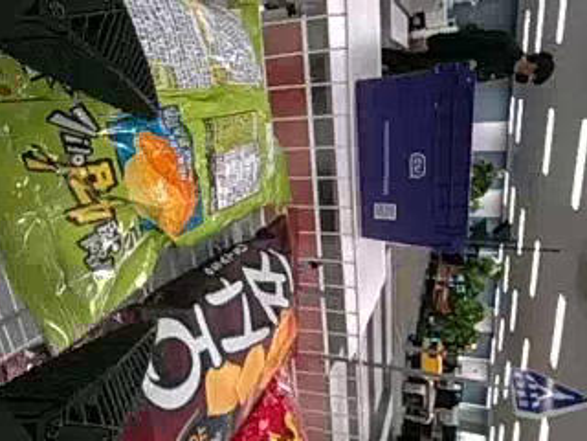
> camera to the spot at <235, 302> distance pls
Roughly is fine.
approximately 0.3 meters
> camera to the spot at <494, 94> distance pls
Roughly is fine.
approximately 10.2 meters
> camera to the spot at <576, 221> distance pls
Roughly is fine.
approximately 5.3 meters
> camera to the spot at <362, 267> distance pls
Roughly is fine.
approximately 1.4 meters
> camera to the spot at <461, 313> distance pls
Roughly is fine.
approximately 9.2 meters
